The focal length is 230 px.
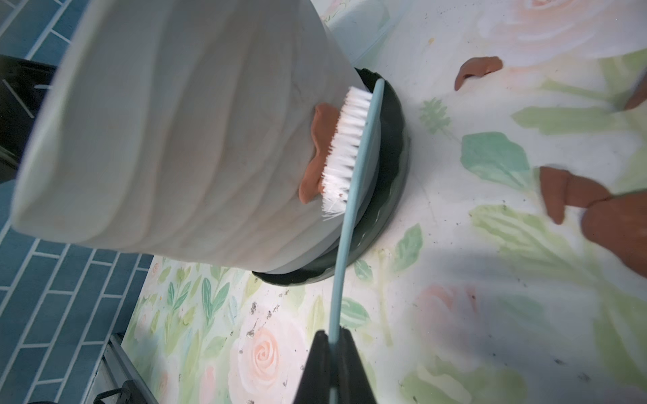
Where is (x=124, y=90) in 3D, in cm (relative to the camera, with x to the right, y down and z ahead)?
(-6.4, -3.5, 7.2)

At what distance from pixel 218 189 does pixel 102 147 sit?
0.039 m

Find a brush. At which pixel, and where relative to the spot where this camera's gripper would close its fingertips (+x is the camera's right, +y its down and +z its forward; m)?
(346, 147), offset (0.010, -0.078, 0.015)

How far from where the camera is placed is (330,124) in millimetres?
122

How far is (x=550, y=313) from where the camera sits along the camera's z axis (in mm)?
114

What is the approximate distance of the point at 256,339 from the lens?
23.3 centimetres

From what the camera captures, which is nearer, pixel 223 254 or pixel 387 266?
pixel 223 254

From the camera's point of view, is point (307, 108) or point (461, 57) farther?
point (461, 57)

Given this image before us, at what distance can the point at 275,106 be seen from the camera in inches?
3.98

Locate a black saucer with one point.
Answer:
[395, 140]

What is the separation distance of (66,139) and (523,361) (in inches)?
8.16

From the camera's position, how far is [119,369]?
411 millimetres

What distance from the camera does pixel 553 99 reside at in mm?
143

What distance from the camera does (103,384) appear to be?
1.432 ft

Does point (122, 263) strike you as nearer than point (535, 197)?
No

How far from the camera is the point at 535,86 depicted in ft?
0.496

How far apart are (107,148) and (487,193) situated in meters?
0.193

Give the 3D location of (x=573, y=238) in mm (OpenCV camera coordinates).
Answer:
(129, 14, 118)

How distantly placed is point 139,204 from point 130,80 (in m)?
0.043
